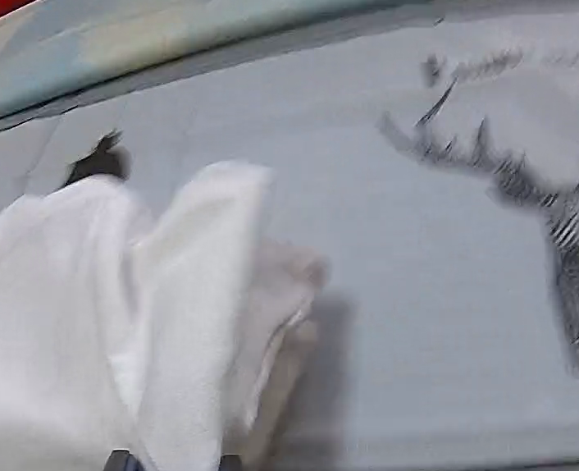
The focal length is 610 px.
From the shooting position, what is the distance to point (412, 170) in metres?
0.331

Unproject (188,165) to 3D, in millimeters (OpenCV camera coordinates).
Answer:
(-64, -46, 392)

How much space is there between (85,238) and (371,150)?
0.197 meters

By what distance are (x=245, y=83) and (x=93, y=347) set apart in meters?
0.303

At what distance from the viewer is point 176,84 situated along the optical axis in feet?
1.536

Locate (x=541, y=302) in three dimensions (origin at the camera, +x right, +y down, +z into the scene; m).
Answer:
(0.113, 0.026, 0.255)

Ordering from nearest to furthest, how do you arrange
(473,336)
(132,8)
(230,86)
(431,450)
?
(431,450)
(473,336)
(230,86)
(132,8)

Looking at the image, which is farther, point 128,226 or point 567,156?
point 567,156

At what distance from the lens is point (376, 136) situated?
35.8 cm

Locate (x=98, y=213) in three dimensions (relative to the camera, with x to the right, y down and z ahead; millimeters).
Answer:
(-66, -8, 205)

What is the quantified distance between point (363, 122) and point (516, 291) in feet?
0.494

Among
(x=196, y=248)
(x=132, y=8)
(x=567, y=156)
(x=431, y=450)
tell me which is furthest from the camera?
(x=132, y=8)

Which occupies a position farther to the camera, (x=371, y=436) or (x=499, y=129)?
(x=499, y=129)

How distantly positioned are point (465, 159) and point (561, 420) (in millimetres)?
155

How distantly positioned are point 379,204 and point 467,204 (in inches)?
1.85

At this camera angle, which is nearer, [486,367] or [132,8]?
[486,367]

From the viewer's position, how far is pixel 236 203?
19.3 centimetres

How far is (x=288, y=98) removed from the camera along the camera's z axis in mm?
408

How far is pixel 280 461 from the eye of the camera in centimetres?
23.6

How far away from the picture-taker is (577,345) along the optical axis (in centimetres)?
23.6

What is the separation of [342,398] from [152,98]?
30.4 centimetres

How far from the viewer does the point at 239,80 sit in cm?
44.3

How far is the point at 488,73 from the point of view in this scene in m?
0.369
